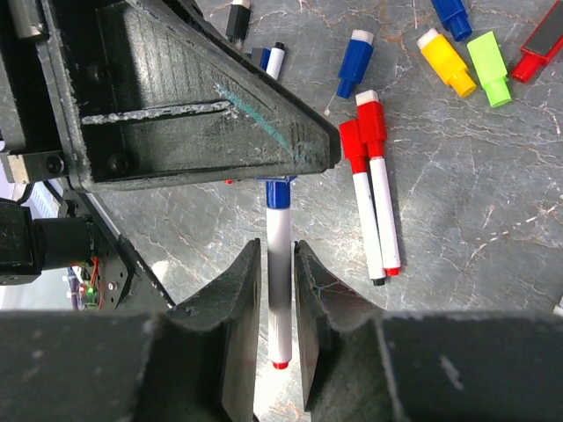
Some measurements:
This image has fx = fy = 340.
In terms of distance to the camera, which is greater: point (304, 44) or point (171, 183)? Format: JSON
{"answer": "point (304, 44)"}
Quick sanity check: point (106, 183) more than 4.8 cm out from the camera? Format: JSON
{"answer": true}
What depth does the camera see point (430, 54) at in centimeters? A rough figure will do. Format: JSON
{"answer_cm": 19}
